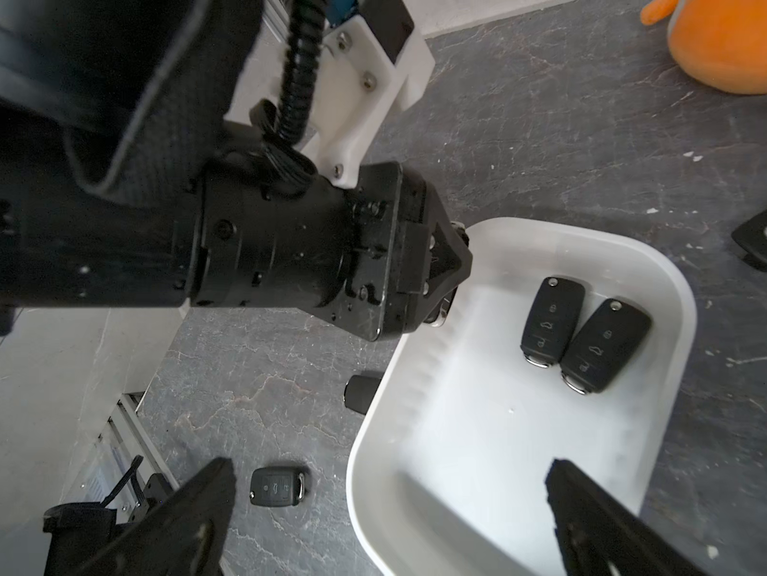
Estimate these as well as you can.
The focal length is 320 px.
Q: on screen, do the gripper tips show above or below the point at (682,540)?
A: Above
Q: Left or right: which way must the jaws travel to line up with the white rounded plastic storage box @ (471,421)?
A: Right
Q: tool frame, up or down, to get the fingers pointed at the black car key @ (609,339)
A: Down
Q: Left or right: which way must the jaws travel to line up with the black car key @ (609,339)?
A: Right
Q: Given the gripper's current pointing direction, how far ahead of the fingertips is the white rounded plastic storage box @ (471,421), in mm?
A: 133 millimeters
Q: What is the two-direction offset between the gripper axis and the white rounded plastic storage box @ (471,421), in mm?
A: 63 millimeters to the right, 126 millimeters down
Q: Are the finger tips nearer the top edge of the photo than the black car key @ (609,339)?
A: No
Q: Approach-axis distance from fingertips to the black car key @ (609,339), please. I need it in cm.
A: 12.7 centimeters
